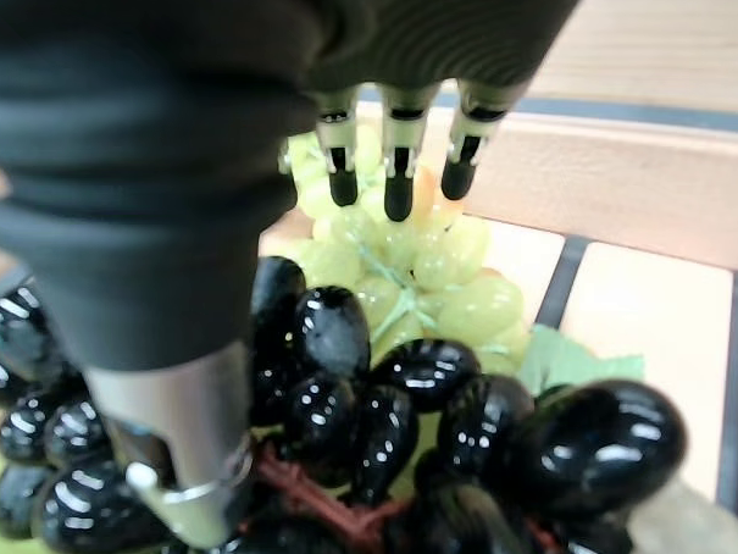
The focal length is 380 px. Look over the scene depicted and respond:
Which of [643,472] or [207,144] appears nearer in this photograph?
[207,144]

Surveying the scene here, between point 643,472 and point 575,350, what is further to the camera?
point 575,350

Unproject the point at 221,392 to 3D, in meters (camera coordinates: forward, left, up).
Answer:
(0.063, 0.025, -0.020)

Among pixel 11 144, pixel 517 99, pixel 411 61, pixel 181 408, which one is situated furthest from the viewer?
pixel 517 99

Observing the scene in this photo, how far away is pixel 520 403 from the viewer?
10.0 cm

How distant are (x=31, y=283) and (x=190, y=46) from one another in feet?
0.313

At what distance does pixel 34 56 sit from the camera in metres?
0.036

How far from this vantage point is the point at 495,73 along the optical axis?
0.312ft

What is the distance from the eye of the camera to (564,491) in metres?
0.085

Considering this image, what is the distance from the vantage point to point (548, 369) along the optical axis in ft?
0.444

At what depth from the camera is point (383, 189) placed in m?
0.165

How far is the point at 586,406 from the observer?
8.9cm

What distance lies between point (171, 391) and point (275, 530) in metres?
0.043

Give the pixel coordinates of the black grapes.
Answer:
[377, 416]

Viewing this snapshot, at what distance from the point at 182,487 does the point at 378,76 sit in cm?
9.3

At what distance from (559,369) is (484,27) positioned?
0.109 metres

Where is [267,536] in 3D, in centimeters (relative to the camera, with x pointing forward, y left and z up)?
(7.7, 2.1, -5.5)

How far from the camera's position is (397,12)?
6.4 centimetres
